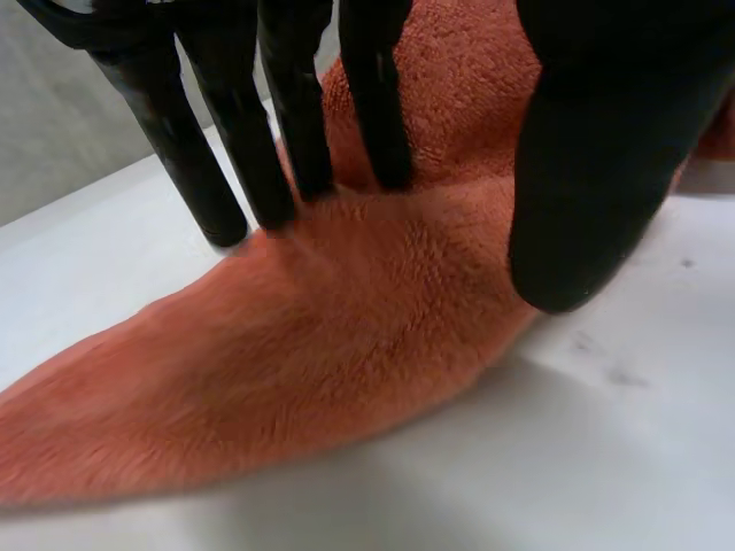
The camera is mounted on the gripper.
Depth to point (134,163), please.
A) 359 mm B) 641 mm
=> B
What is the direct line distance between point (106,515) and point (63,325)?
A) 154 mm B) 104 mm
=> A
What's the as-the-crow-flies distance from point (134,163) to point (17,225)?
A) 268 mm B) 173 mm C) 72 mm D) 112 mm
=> B
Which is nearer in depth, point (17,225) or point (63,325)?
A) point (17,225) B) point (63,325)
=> B
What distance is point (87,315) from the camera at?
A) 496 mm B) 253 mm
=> B
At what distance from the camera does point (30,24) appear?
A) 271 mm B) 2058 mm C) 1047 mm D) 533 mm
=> D
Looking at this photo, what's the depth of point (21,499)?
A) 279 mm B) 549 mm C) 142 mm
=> C
